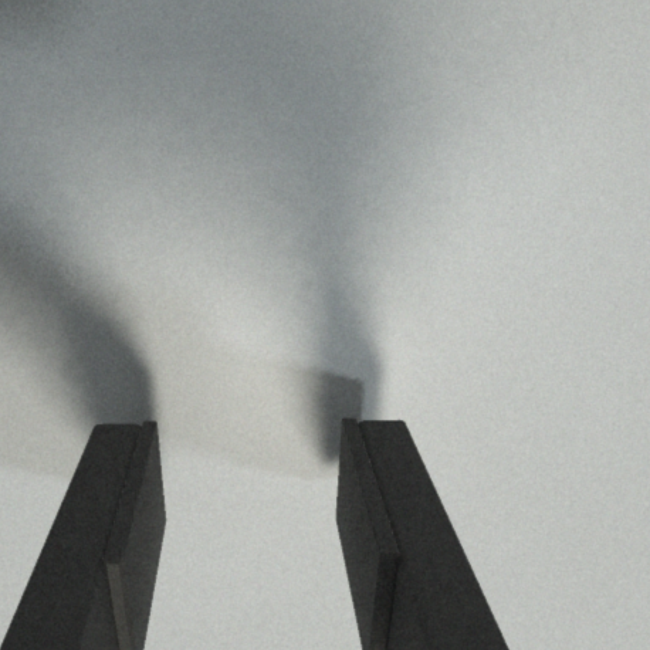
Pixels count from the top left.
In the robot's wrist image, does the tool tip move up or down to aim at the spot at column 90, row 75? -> Up.
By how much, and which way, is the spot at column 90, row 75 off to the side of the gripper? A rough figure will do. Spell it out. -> Left by two centimetres.
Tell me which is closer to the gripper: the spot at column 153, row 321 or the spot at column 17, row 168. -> The spot at column 153, row 321.
